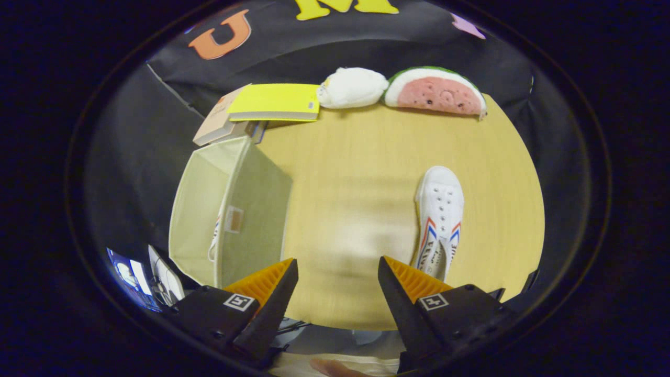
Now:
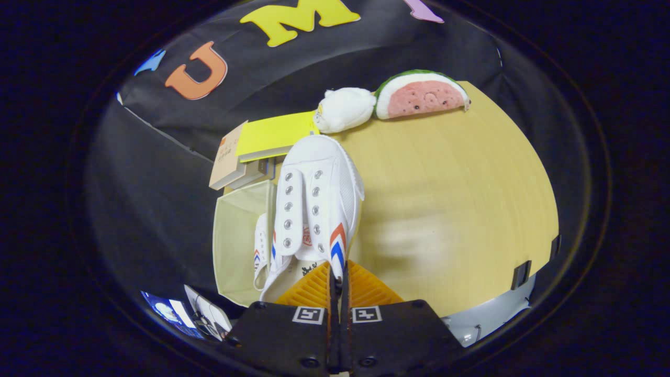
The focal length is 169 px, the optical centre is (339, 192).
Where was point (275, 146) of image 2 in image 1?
[269, 110]
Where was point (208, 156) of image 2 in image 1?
[202, 112]
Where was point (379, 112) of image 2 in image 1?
[387, 98]
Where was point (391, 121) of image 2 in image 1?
[398, 110]
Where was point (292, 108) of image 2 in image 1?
[300, 80]
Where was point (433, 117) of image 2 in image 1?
[443, 117]
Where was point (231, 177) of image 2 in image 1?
[216, 134]
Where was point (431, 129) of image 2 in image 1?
[438, 127]
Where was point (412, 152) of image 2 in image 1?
[412, 144]
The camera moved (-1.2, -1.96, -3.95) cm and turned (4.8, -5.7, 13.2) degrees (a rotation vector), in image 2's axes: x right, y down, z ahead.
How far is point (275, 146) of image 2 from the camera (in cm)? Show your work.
Same point in image 1: (269, 110)
Lens distortion: too large to triangulate
Depth by eye ≈ 43.3 cm
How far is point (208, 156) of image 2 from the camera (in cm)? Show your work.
Same point in image 1: (202, 112)
Lens distortion: too large to triangulate
Depth by eye ≈ 73.1 cm
